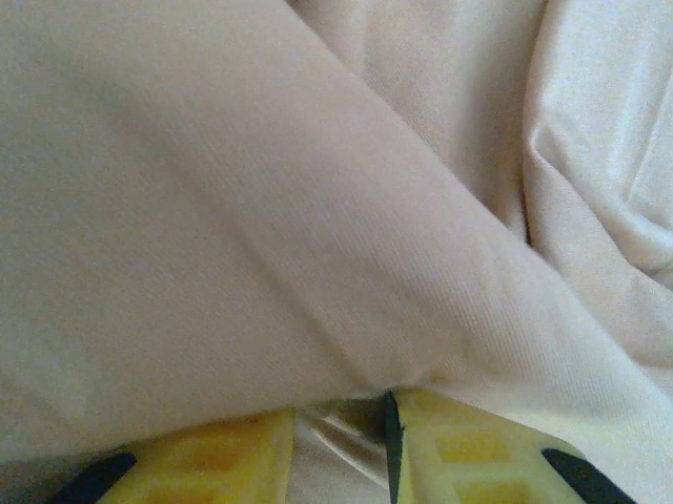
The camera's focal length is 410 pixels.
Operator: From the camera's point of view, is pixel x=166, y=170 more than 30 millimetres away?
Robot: Yes
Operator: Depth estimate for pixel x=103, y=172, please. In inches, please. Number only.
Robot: 2.8
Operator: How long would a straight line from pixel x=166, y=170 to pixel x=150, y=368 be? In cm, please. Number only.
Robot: 3.6
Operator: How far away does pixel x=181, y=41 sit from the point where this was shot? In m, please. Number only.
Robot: 0.070
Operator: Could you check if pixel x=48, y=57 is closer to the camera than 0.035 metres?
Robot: No
